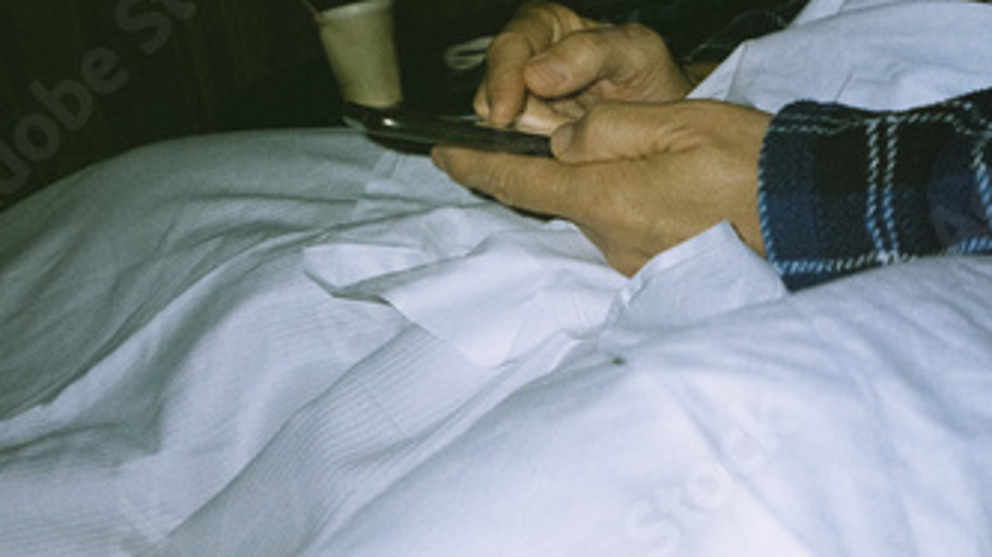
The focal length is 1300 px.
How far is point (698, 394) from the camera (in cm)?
59.6
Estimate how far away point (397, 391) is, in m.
0.758
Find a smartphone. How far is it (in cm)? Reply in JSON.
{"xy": [442, 132], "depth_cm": 88.3}
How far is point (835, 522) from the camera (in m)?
0.566
